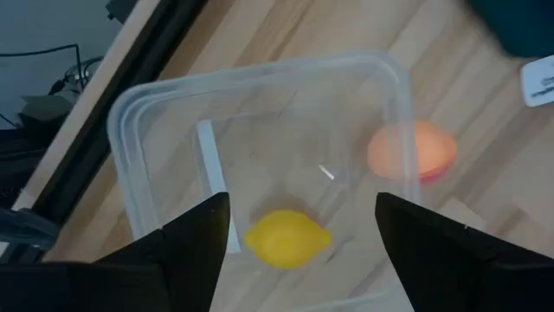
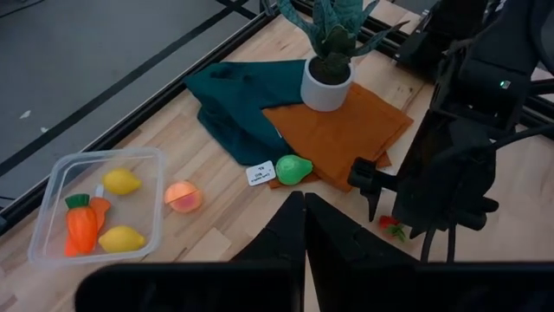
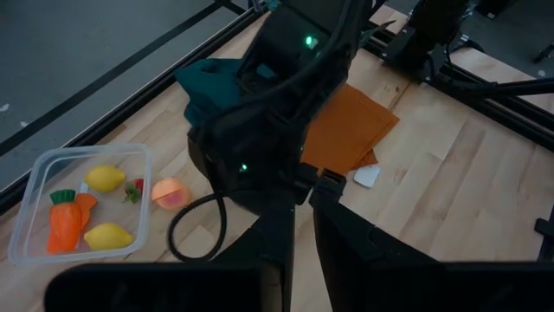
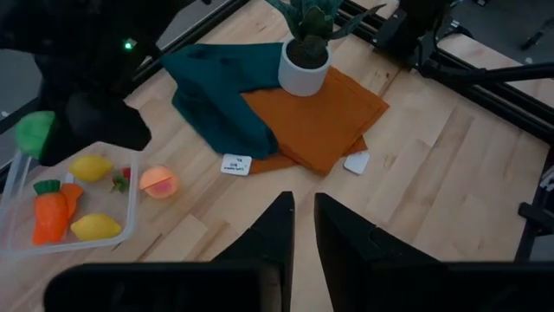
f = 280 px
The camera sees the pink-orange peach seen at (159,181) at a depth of 42.8cm.
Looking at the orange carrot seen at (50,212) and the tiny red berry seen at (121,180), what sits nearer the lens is the orange carrot.
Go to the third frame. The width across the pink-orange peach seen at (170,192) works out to 5.5cm.
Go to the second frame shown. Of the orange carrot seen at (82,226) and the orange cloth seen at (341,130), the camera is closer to the orange carrot.
